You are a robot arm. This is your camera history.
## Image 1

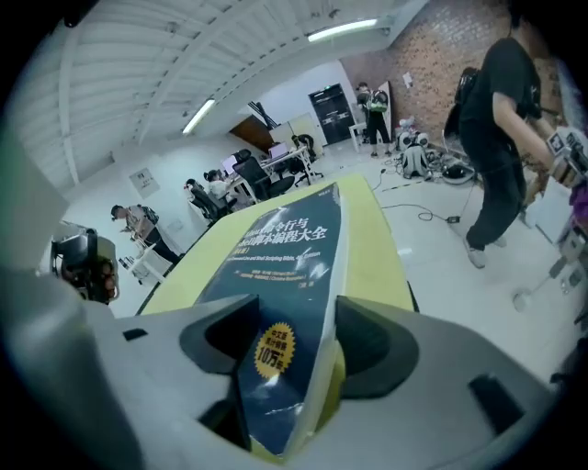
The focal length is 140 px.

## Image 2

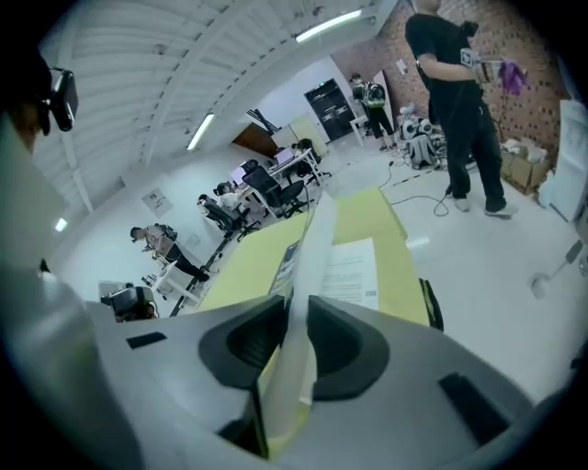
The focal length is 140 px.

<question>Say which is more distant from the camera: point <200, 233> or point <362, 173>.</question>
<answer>Point <200, 233></answer>
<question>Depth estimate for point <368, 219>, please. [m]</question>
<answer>Approx. 0.30 meters</answer>
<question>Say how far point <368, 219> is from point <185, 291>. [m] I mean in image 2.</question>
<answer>Approx. 2.64 meters</answer>
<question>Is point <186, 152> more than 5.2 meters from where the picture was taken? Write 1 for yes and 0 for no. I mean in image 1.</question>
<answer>0</answer>
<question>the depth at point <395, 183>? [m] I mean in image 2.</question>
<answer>Approx. 1.52 meters</answer>
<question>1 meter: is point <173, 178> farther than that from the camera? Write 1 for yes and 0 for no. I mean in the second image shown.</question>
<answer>1</answer>
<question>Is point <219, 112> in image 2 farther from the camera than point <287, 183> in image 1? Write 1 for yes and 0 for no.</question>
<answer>1</answer>
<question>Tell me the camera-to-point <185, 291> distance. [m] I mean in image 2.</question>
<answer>Approx. 1.75 meters</answer>
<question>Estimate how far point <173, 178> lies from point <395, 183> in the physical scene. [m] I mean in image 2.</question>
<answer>Approx. 4.65 meters</answer>
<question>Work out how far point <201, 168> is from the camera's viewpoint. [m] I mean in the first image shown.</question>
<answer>Approx. 3.48 meters</answer>
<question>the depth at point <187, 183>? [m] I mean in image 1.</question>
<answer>Approx. 2.02 meters</answer>
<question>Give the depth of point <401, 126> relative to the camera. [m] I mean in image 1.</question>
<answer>Approx. 2.45 meters</answer>
